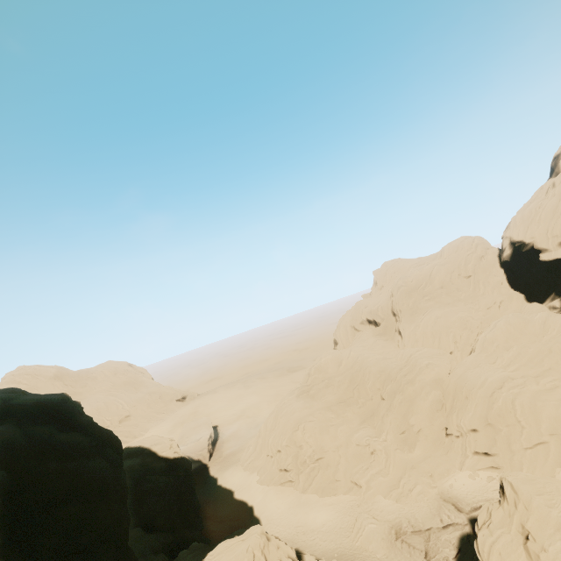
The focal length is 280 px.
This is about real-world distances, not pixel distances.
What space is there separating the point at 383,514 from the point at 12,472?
3714 centimetres

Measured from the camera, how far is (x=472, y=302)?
169 ft

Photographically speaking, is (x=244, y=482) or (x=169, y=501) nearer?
(x=169, y=501)

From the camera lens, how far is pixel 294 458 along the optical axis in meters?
41.3

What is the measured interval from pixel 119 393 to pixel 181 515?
49.4 meters

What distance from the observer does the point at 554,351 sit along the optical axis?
3625 cm

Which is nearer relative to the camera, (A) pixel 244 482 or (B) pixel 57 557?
(B) pixel 57 557

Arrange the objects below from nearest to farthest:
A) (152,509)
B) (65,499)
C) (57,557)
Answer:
(57,557), (65,499), (152,509)

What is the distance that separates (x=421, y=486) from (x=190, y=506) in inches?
1226

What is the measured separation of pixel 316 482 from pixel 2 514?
33.8m

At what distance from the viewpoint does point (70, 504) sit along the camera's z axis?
22.1 metres

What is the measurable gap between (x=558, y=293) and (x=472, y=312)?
11687mm

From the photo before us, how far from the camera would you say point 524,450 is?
3228 cm

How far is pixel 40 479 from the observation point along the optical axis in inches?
870

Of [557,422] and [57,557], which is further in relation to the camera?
[557,422]

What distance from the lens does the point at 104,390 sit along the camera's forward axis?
75688 millimetres

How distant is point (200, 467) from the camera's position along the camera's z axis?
176 feet

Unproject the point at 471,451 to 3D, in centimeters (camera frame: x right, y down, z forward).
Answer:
(2366, 2127, 3481)

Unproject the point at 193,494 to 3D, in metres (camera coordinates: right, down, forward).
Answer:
(-12.77, 31.37, 41.06)

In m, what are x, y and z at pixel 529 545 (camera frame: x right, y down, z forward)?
(14.26, 15.21, 16.09)

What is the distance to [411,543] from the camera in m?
28.8

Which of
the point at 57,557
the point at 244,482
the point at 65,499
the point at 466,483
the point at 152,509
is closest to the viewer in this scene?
the point at 57,557

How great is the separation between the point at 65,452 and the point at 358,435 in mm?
34265
